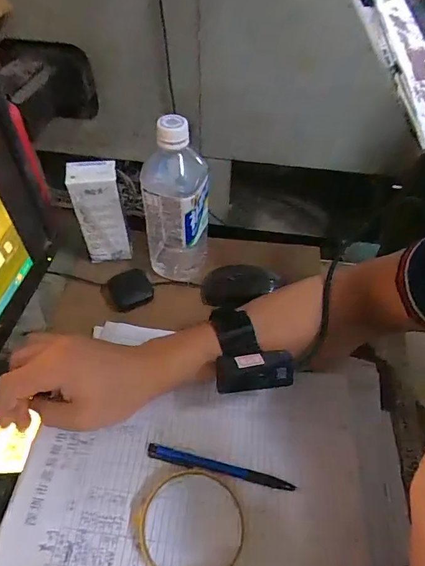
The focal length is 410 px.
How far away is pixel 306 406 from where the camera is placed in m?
0.408

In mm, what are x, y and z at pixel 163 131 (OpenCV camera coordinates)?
(-46, -143, 388)

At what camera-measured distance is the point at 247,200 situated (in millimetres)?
1378

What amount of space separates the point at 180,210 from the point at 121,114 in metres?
1.019

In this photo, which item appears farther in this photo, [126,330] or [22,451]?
[126,330]

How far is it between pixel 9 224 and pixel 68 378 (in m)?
0.159

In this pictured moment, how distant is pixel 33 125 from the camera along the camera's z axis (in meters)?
1.188

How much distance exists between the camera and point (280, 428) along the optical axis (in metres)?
0.394

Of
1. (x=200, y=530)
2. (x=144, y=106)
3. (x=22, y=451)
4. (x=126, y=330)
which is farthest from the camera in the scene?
(x=144, y=106)

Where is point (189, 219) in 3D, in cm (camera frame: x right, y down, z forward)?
(-2.5, -6.9, 44.0)

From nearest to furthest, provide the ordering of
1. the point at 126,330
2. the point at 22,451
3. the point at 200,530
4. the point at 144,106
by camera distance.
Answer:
the point at 200,530 → the point at 22,451 → the point at 126,330 → the point at 144,106

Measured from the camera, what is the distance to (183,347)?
37.9 cm

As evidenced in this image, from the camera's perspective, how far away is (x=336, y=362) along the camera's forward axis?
43.6 cm

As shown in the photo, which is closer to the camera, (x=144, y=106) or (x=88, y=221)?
(x=88, y=221)

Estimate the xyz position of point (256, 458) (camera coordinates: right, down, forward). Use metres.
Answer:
(0.041, 0.163, 0.371)

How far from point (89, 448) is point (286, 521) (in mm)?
183

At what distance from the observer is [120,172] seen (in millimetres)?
1425

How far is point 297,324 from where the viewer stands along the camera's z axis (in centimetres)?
40.3

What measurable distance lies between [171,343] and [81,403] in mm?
95

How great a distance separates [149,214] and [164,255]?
0.083m

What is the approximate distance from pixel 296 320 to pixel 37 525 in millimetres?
287

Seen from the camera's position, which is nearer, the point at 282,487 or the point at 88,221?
the point at 282,487

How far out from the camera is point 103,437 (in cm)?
37.1
